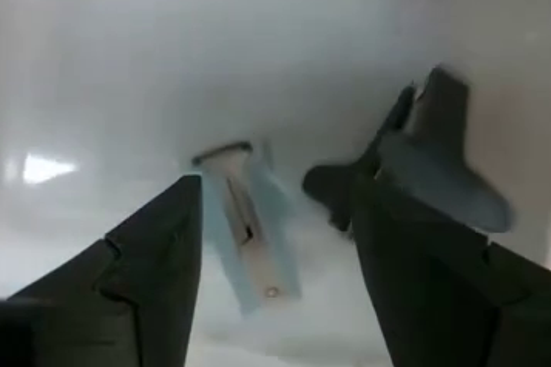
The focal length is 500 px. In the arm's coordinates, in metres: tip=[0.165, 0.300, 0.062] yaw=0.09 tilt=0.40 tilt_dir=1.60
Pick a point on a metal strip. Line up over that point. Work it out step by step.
Metal strip: at (247, 228)
Spot straight below the gripper: (257, 186)
Offset right in the picture ~ -0.003 m
Offset up in the picture ~ -0.014 m
Picture right, in the arm's axes = (cos(yaw), sin(yaw)) = (cos(0.09), sin(0.09)) = (0.996, 0.090)
Picture up, in the arm's axes = (-sin(yaw), cos(yaw)) = (-0.090, 0.996)
Move = offset right * picture right + offset up * picture up = -0.003 * (0.996, 0.090) + (-0.014) * (-0.090, 0.996) = (-0.002, -0.014) m
Goal = tip + move = (0.165, 0.300) + (-0.002, -0.014) = (0.163, 0.286) m
Distance to move = sqrt((-0.002)**2 + (-0.014)**2) = 0.014 m
Lined up already (within 0.02 m)? 0.014 < 0.02, so yes
